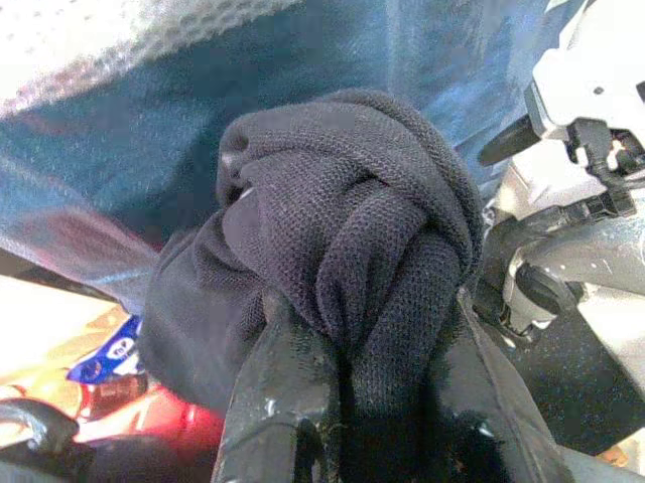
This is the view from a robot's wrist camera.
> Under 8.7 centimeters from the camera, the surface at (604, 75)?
nope
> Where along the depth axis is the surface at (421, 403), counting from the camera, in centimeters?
It's 6.3 centimeters away.
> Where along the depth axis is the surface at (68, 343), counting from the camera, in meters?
0.731 meters or so.
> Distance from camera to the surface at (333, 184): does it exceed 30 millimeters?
yep
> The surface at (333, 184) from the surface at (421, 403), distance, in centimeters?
roughly 3.7 centimeters
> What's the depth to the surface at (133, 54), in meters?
Close to 0.182 meters.
